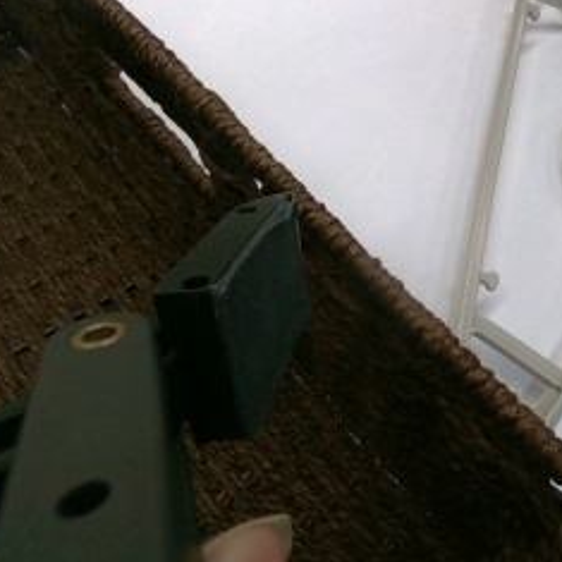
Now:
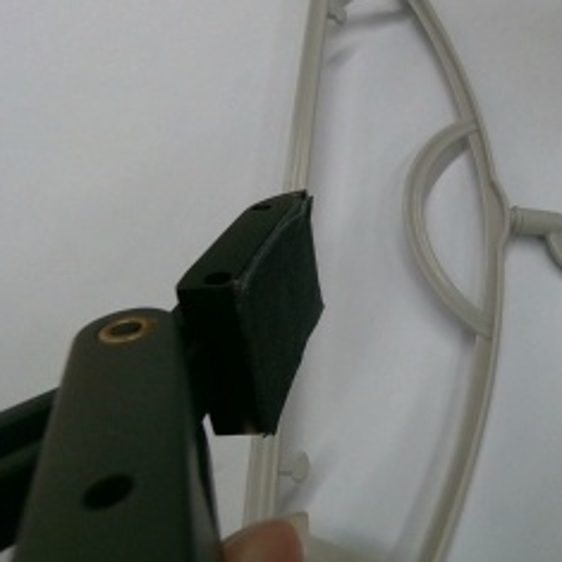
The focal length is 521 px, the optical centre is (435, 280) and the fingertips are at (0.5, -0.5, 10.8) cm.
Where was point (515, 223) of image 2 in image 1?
out of view
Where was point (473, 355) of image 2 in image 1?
out of view
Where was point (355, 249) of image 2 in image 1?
[528, 171]
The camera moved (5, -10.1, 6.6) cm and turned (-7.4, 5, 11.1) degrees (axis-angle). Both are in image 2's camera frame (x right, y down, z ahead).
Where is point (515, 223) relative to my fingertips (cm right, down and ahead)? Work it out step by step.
In image 1: out of view, so can't triangulate
Depth by eye ≈ 25.2 cm
Right of the camera = (x - centre x) × depth / focal length = (515 - 435) × 25.2 / 521 = 3.9 cm
Down from the camera = (y - centre y) × depth / focal length = (223 - 280) × 25.2 / 521 = -2.8 cm
Offset = (right, down, depth) - fingertips = (3.9, -2.8, 25.2) - (0.5, -0.5, 10.8) = (3.4, -2.3, 14.4) cm
Between the fingers? no
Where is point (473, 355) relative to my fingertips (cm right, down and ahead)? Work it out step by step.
In image 1: out of view, so can't triangulate
Depth by eye ≈ 22.7 cm
Right of the camera = (x - centre x) × depth / focal length = (473 - 435) × 22.7 / 521 = 1.7 cm
Down from the camera = (y - centre y) × depth / focal length = (355 - 280) × 22.7 / 521 = 3.3 cm
Offset = (right, down, depth) - fingertips = (1.7, 3.3, 22.7) - (0.5, -0.5, 10.8) = (1.2, 3.8, 11.9) cm
Between the fingers? no
